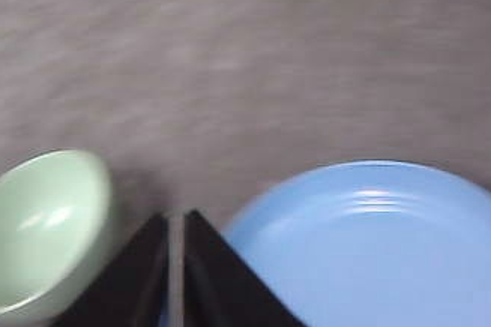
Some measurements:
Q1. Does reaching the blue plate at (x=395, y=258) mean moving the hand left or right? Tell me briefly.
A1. My answer: right.

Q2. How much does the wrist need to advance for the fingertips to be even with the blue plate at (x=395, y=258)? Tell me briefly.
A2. I'd say 22.5 cm.

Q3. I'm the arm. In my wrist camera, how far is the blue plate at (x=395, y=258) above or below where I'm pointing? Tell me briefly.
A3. A correction of 17.2 cm down.

